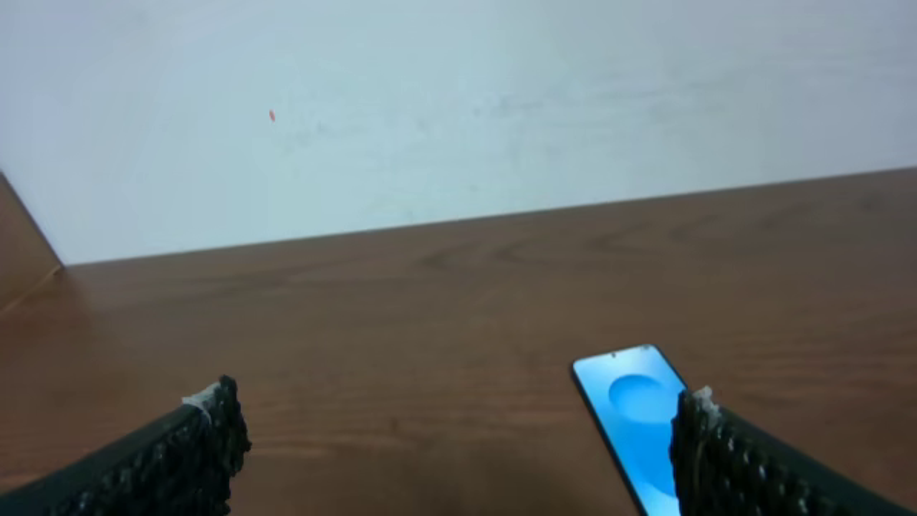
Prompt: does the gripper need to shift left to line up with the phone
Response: no

